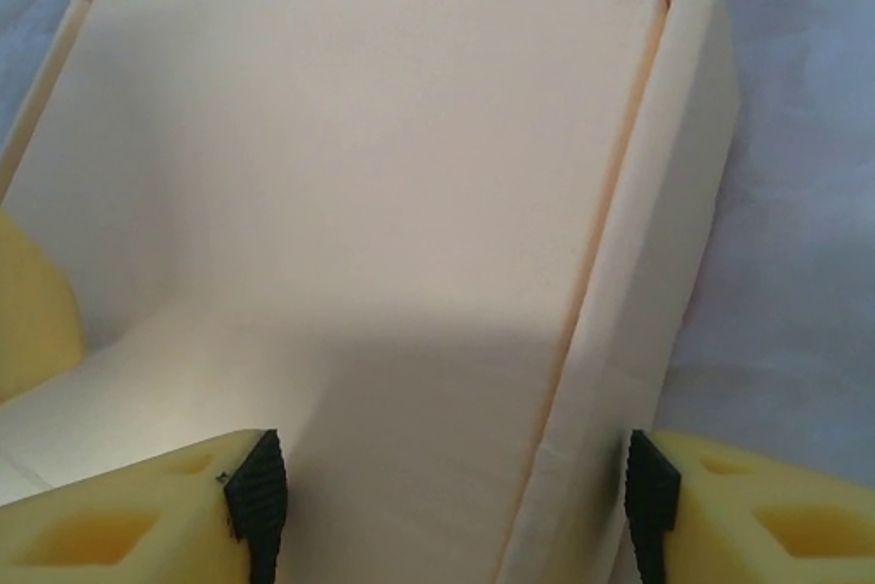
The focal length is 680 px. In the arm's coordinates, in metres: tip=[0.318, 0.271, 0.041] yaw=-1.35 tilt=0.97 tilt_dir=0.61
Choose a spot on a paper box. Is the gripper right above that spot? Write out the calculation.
Paper box: pixel (350, 185)
Where the gripper would land: (457, 464)
Offset right in the picture ≈ -0.016 m
Offset up in the picture ≈ 0.044 m
Picture right, in the arm's axes = (cos(yaw), sin(yaw)) = (cos(-1.35), sin(-1.35)) = (0.219, -0.976)
Picture up, in the arm's axes = (-sin(yaw), cos(yaw)) = (0.976, 0.219)
Move = offset right · picture right + offset up · picture up = -0.016 · (0.219, -0.976) + 0.044 · (0.976, 0.219) = (0.039, 0.025) m
New position = tip + move = (0.318, 0.271) + (0.039, 0.025) = (0.357, 0.296) m
Distance to move = √(0.039² + 0.025²) = 0.046 m
Lined up (within 0.02 m)? 0.046 ≥ 0.02, so no
